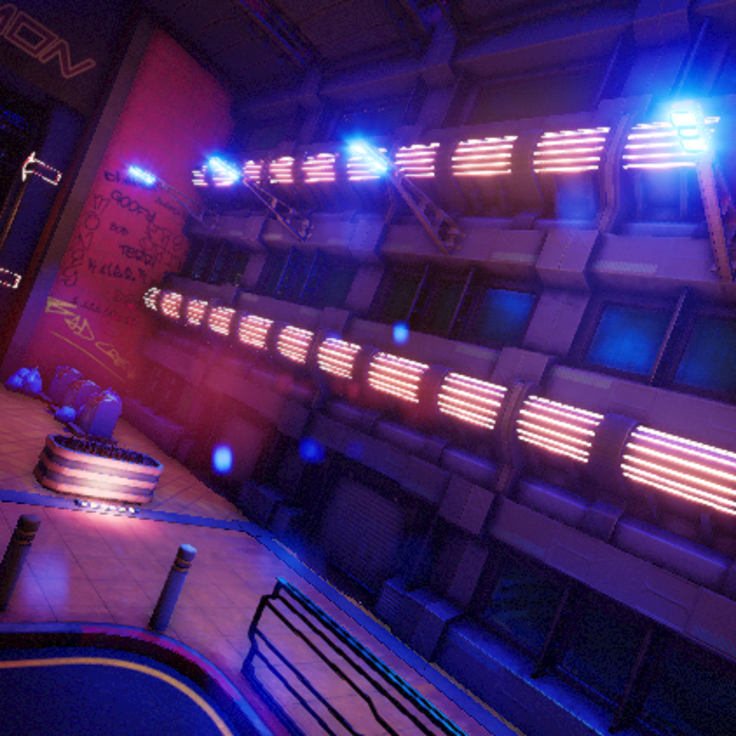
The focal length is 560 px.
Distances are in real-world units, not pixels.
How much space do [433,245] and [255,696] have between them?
9116 mm

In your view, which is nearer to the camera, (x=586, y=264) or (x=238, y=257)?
(x=586, y=264)

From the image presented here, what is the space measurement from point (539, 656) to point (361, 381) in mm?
5779

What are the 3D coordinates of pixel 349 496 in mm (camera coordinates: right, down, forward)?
(-442, 2850, 12238)

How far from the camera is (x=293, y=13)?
49.9ft

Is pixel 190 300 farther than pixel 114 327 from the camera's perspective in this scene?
No

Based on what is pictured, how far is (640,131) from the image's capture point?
367 inches

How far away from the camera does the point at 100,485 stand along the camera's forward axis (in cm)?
1016

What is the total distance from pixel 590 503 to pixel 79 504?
8.60m

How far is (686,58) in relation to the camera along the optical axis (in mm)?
10398

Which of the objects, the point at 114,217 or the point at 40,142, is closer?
the point at 114,217

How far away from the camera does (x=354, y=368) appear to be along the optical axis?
11.6m

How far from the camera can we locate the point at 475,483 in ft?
32.5

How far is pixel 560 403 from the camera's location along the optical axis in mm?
8943

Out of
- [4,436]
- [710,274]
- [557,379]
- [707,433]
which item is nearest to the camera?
[707,433]

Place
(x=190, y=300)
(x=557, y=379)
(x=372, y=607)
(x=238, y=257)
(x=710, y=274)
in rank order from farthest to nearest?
1. (x=238, y=257)
2. (x=190, y=300)
3. (x=372, y=607)
4. (x=557, y=379)
5. (x=710, y=274)

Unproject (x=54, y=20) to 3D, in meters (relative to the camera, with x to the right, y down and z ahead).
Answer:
(-10.13, -11.19, 17.63)

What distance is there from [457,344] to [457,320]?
803mm

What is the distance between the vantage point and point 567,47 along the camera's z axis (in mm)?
11743

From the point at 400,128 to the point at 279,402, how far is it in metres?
7.27

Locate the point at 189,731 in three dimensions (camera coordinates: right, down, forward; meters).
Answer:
(-1.84, 3.72, 5.45)

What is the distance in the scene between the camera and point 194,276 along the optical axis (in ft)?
62.7

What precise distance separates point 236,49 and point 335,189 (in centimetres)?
712
